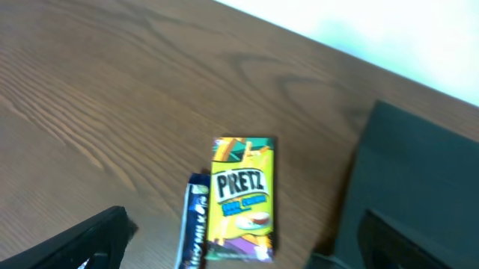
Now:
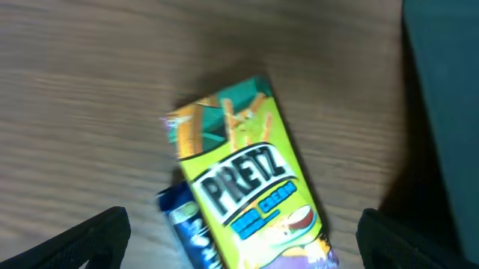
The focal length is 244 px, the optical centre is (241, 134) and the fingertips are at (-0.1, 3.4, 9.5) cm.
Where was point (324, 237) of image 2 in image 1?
[270, 238]
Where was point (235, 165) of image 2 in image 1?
[239, 175]
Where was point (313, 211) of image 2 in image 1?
[269, 218]
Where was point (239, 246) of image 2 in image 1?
[220, 219]
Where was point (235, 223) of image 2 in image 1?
[224, 205]
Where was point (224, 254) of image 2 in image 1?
[209, 220]
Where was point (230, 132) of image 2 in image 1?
[244, 158]
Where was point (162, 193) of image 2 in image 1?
[194, 173]
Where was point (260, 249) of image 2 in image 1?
[231, 226]
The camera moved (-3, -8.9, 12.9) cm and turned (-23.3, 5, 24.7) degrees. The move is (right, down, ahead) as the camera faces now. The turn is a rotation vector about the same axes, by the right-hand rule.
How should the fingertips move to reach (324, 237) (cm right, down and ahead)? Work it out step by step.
Same point in image 1: (270, 238)
Lens distortion: small
Without the rotation = (270, 238) rotated by (23.3, -5, -24.7) degrees = (265, 120)
Disparity in y = 120 − 237 = -117 px
Pixels from centre = 120 − 134 = -14 px
Depth = (focal length × move down − pixels from centre × move ahead) / disparity = (244 × (-8.9) − (-14) × 12.9) / (-117) = (-2171.6 − (-180.6)) / (-117) = -1991 / (-117) = 17.0 cm
Right of the camera = (x − centre x) × depth / focal length = (324 − 241) × 17.0 / 244 = 5.8 cm
Down from the camera = (y − centre y) × depth / focal length = (237 − 134) × 17.0 / 244 = 7.2 cm
From the fingertips = (right, down, depth) − fingertips = (5.8, 7.2, 17.0) − (-0.1, 3.4, 9.5) = (5.9, 3.8, 7.5) cm
Between the fingers? no
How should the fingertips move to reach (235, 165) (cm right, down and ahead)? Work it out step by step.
Same point in image 1: (239, 175)
Lens distortion: small
Without the rotation = (239, 175) rotated by (23.3, -5, -24.7) degrees = (214, 79)
Disparity in y = 79 − 165 = -86 px
Pixels from centre = 79 − 134 = -55 px
Depth = (focal length × move down − pixels from centre × move ahead) / disparity = (244 × (-8.9) − (-55) × 12.9) / (-86) = (-2171.6 − (-709.5)) / (-86) = -1462.1 / (-86) = 17.0 cm
Right of the camera = (x − centre x) × depth / focal length = (235 − 241) × 17.0 / 244 = -0.4 cm
Down from the camera = (y − centre y) × depth / focal length = (165 − 134) × 17.0 / 244 = 2.2 cm
From the fingertips = (right, down, depth) − fingertips = (-0.4, 2.2, 17.0) − (-0.1, 3.4, 9.5) = (-0.3, -1.2, 7.5) cm
Between the fingers? no
